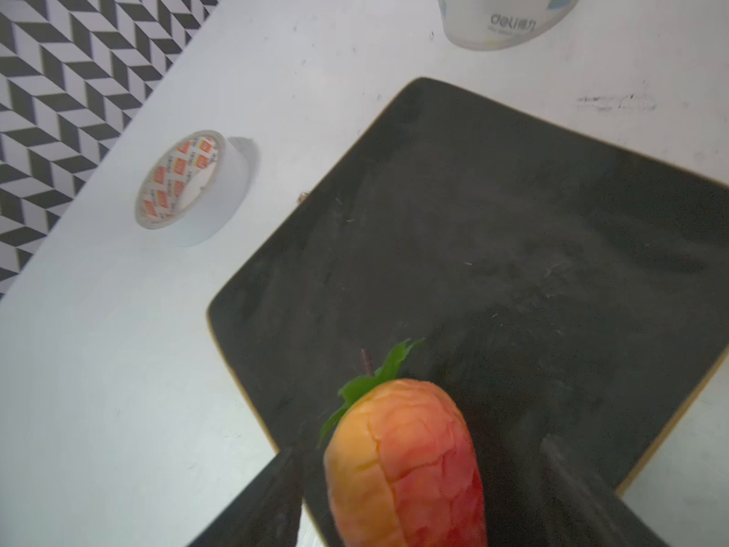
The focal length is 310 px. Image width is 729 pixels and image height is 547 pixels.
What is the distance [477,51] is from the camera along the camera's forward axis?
0.213 metres

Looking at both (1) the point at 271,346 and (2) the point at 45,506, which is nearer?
(1) the point at 271,346

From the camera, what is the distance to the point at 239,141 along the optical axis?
1.000 feet

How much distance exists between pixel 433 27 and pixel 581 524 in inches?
12.15

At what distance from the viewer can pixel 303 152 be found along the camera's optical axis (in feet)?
0.846

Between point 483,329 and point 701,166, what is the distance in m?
0.124

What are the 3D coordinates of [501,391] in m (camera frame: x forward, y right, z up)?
(0.121, 0.058, -0.046)

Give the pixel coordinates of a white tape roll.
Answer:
(189, 189)

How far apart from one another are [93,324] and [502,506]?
0.329m

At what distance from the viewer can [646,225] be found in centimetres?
12.0

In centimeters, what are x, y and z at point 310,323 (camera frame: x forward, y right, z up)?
(17.4, -2.9, -2.7)

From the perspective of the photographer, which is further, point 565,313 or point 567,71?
point 567,71

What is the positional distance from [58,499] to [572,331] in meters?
0.321

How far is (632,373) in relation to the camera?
4.05 inches

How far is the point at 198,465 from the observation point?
183 mm

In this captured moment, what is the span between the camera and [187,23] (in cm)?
47.7

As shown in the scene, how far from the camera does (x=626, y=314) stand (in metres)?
0.110

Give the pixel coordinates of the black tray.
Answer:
(534, 227)

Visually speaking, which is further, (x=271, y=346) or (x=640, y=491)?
(x=271, y=346)
